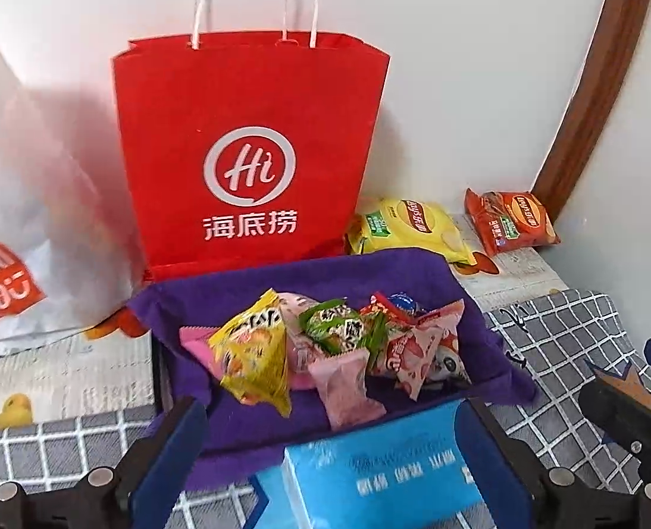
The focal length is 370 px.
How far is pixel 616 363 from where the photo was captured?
396 millimetres

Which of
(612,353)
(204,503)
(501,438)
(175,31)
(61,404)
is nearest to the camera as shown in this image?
(501,438)

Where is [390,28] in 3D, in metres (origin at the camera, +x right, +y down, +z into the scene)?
(0.074, -0.283, 0.364)

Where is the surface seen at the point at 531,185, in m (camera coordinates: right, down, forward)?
(0.411, -0.170, 0.645)

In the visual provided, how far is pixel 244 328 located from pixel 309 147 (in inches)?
7.00

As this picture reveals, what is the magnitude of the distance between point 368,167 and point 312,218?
0.163 meters

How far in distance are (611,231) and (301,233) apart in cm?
56.6

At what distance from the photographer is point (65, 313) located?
301mm

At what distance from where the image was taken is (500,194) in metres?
0.594

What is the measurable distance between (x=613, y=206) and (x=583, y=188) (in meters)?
0.075

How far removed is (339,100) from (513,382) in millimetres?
321

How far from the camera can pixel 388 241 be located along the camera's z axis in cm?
46.1

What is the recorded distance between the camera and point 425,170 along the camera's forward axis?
0.539 m

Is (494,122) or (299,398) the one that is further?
(494,122)

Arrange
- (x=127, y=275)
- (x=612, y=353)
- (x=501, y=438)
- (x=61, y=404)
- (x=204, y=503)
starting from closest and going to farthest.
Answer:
(x=501, y=438)
(x=204, y=503)
(x=61, y=404)
(x=127, y=275)
(x=612, y=353)

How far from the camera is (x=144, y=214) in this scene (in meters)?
0.318

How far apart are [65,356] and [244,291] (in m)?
0.217

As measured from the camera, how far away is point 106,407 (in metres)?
0.280

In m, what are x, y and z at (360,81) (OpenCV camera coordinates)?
(0.030, -0.162, 0.293)

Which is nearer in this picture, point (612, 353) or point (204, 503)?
point (204, 503)

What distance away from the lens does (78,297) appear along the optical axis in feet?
0.998

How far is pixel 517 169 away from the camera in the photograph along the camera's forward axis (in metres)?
0.603
